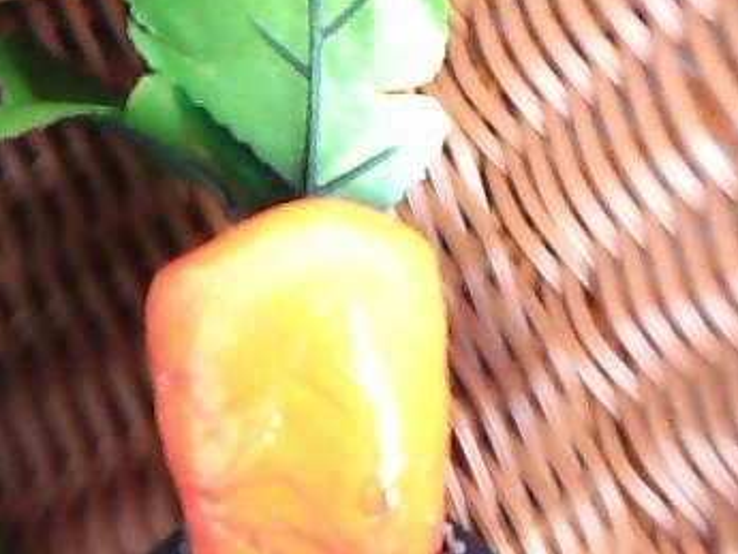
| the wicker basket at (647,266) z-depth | 5.9 inches |
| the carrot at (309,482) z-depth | 3.5 inches |
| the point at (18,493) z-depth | 5.8 inches |
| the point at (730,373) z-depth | 5.7 inches |
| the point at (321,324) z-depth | 3.5 inches |
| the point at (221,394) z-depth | 3.5 inches |
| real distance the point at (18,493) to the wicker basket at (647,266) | 4.0 inches |
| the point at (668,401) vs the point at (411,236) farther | the point at (668,401) |
